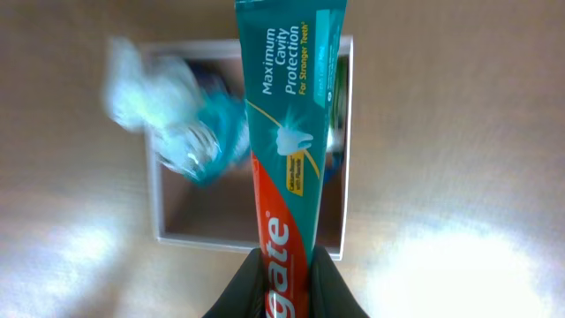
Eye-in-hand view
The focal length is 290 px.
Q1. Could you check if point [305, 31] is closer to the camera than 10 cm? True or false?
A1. True

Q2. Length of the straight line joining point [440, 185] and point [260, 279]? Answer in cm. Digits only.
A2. 32.3

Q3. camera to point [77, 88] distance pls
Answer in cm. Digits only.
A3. 41.2

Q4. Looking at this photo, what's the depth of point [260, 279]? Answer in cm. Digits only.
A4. 7.8

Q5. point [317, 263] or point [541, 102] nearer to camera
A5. point [317, 263]

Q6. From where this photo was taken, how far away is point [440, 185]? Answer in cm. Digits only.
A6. 33.6

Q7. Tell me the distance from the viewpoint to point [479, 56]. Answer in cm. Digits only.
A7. 31.3

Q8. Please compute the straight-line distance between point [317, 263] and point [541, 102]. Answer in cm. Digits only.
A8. 36.7

